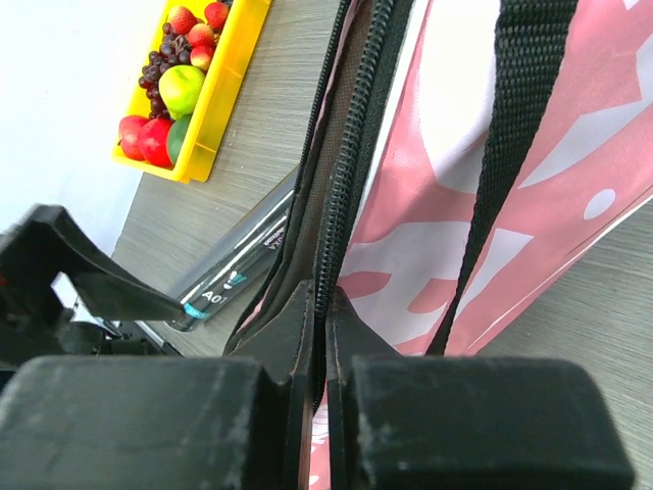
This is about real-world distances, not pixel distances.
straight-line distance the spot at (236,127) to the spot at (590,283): 50.8 cm
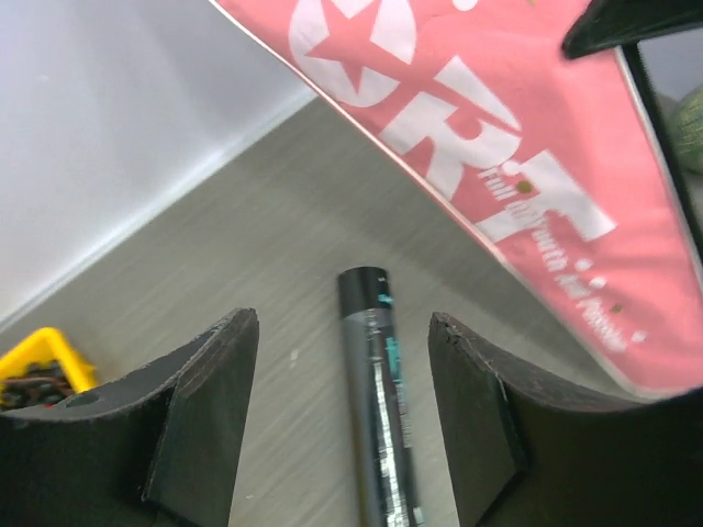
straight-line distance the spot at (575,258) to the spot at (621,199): 6.7 cm
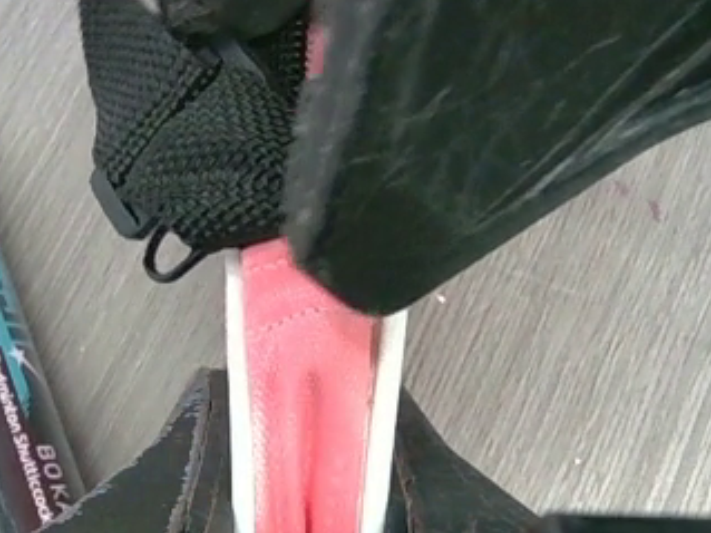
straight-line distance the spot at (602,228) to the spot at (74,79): 23.9 cm
